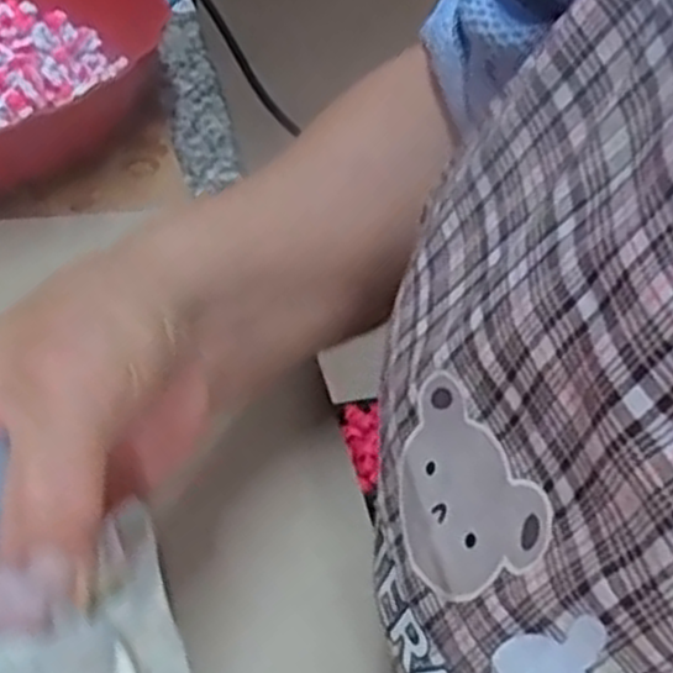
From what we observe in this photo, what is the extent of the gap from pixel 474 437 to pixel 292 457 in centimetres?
15.3

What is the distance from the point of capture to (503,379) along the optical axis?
0.673 ft

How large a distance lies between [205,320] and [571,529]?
120mm

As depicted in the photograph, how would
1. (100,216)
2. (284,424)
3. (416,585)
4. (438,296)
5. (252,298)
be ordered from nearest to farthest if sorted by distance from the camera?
(416,585) < (438,296) < (252,298) < (284,424) < (100,216)

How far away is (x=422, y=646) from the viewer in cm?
22.0

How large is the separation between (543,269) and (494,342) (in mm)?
18

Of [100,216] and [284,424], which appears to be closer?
[284,424]

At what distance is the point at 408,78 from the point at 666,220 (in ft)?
0.709

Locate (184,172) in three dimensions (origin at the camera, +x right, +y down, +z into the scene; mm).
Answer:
(-75, -80, 484)

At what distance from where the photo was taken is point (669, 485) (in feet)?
0.546

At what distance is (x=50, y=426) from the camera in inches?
8.13

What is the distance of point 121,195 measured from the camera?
1.520 ft

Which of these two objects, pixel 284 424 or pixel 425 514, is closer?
pixel 425 514

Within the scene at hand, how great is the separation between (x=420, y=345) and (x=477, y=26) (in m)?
0.110

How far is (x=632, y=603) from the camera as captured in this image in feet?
0.558

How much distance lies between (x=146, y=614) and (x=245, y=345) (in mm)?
105

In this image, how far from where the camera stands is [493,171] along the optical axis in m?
0.245

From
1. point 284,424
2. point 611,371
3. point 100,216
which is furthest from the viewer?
point 100,216

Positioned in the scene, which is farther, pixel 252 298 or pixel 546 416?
pixel 252 298

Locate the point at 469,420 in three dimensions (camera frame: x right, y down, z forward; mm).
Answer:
(28, 19, 216)

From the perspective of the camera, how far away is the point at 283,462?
354 mm

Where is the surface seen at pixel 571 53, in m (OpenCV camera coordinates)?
(0.050, -0.061, 0.230)

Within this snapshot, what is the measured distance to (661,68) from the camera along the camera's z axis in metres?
0.200
